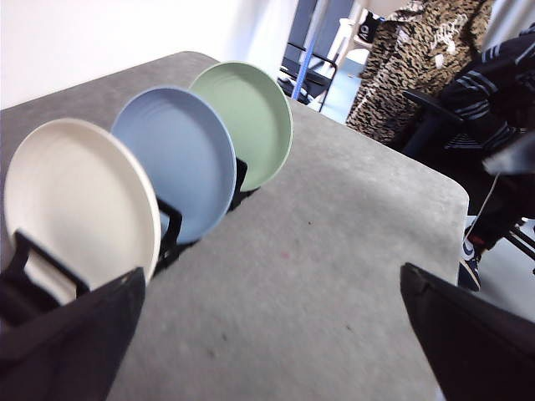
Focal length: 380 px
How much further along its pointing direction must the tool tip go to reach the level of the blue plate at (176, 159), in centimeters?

Approx. 38.8 centimeters.

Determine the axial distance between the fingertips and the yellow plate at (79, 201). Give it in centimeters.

Approximately 29.0 centimeters.

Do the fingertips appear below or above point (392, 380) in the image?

The fingertips appear above point (392, 380) in the image.

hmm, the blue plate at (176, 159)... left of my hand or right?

Hmm, left.

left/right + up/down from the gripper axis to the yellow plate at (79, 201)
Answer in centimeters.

In the gripper's own frame, pointing the fingers straight at the yellow plate at (79, 201) calls for a shift of 21.5 centimeters to the left and 7.7 centimeters down.

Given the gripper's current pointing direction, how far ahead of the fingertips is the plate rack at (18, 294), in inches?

Approx. 9.3 inches.

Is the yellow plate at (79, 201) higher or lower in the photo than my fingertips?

The yellow plate at (79, 201) is higher in the photo.

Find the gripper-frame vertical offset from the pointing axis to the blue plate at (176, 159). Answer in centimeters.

The gripper's vertical error to the blue plate at (176, 159), expressed in its own frame, is 5.5 centimeters down.

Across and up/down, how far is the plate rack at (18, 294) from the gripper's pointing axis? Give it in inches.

To line the gripper up with the plate rack at (18, 294) in its own frame, it should move 10.6 inches to the left and 6.4 inches down.

